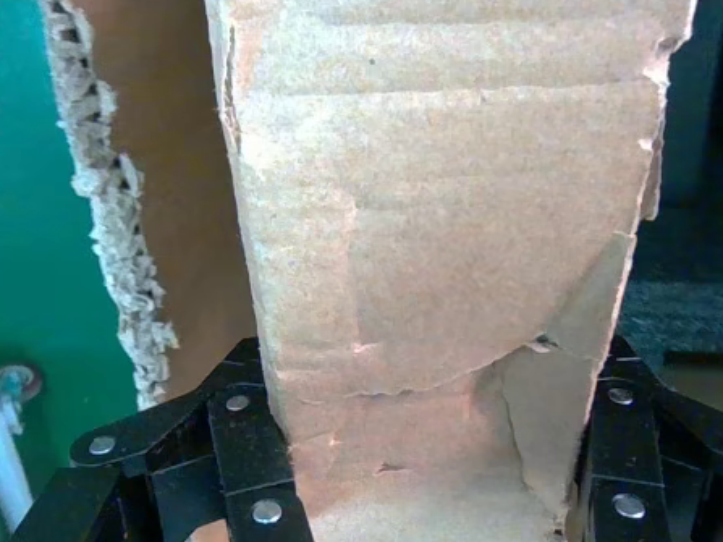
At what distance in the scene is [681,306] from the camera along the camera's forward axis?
1.160 ft

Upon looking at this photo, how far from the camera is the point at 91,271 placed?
1.349 meters

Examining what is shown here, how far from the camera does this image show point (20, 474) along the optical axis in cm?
145.5

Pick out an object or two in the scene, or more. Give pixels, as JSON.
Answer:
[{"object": "small box", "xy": [437, 222]}]

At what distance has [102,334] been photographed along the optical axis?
4.658ft

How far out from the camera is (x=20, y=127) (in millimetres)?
1214

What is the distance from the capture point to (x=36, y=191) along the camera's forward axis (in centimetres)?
127.5
